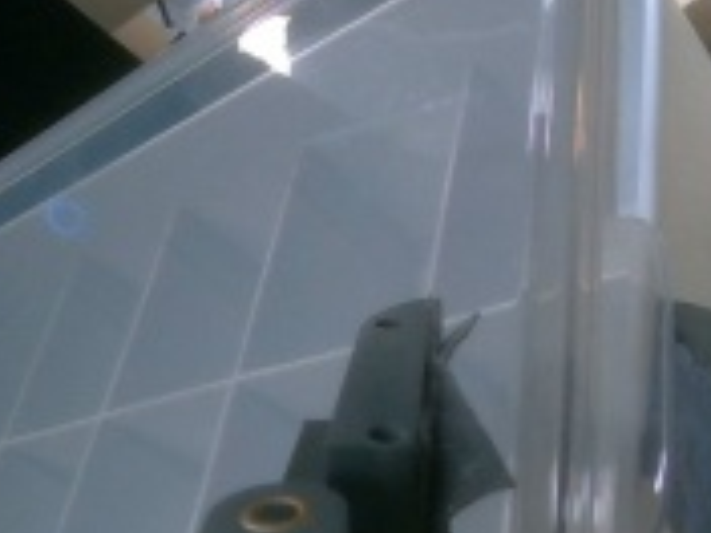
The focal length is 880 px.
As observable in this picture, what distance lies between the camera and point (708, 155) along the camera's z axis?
16.3cm

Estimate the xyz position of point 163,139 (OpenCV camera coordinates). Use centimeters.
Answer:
(-5.6, -3.8, 27.5)

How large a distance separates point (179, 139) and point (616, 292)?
198mm

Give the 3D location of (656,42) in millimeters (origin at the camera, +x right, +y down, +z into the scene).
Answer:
(47, -35, 133)

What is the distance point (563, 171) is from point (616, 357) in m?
0.03

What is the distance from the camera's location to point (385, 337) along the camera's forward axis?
0.10 m

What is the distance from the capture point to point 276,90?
0.24 m

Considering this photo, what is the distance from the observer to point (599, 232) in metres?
0.10

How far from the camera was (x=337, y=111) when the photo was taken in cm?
21.8

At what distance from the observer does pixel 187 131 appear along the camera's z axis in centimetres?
26.6

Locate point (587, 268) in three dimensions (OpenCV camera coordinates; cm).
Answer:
(2.6, 0.0, 9.4)

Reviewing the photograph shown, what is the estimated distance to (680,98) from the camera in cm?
15.5

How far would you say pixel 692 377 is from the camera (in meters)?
0.08

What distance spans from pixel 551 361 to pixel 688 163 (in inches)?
3.18

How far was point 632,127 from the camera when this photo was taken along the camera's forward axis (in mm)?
118
